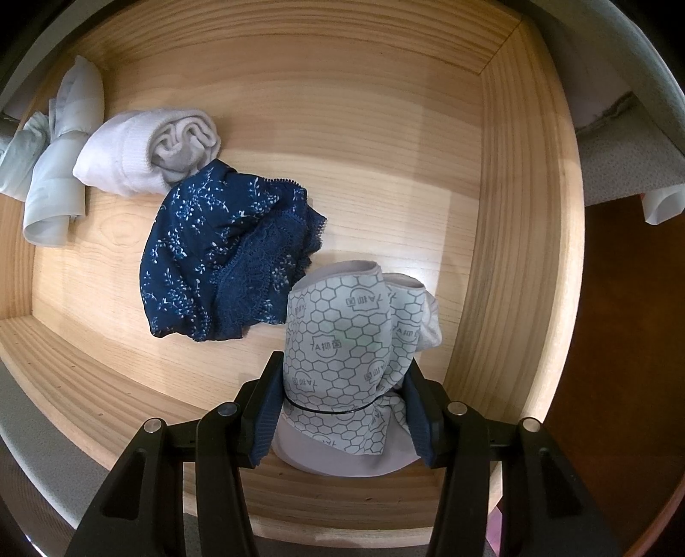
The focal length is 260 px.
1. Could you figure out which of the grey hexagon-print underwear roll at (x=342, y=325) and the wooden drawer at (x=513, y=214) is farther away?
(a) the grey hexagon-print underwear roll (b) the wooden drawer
(b)
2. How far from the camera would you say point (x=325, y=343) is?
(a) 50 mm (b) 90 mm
(b)
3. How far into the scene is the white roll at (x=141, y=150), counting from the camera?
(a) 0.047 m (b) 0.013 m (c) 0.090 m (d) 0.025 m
(c)
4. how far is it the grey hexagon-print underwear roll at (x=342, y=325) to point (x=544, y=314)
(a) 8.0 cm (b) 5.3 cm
(a)
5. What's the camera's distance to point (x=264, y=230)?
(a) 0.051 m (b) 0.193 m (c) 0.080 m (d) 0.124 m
(d)
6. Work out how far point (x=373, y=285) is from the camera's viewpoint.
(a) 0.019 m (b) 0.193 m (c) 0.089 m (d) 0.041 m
(c)
